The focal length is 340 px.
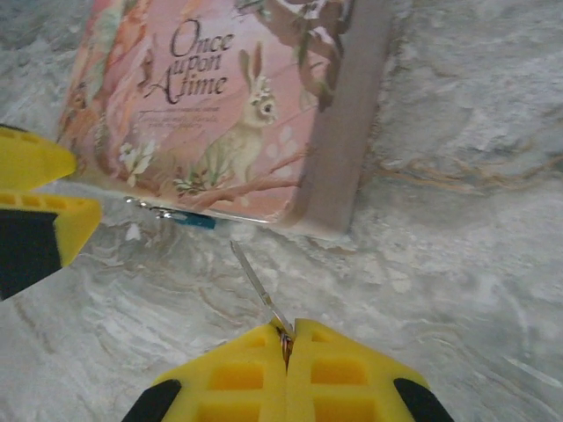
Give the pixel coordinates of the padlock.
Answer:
(194,221)

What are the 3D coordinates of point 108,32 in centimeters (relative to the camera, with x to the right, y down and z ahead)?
(-13.8, -14.3, 27.0)

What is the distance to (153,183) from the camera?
207 mm

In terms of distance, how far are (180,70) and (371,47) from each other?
0.12m

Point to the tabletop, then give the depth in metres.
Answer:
(457, 265), 0.196 metres

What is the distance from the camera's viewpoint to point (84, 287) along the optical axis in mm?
362

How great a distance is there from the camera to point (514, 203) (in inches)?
7.40

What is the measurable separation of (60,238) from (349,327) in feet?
0.58

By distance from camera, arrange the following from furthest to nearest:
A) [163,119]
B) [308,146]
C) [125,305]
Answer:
[125,305]
[163,119]
[308,146]

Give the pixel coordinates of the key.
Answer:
(257, 285)

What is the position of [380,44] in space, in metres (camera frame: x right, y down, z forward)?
(0.065, -0.111, 0.227)

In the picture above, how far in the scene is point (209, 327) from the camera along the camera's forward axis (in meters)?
0.27

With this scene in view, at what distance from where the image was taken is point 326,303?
22.9 centimetres

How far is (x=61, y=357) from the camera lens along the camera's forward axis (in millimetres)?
357

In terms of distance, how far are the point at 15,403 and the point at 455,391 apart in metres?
0.45

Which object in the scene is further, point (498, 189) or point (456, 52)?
point (456, 52)

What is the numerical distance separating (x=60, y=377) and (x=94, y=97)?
0.944ft

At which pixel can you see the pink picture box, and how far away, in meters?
[221, 105], 0.190 meters

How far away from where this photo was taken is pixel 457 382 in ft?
0.60

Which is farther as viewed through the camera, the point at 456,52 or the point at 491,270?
the point at 456,52

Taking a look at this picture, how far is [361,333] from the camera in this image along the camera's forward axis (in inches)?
8.44
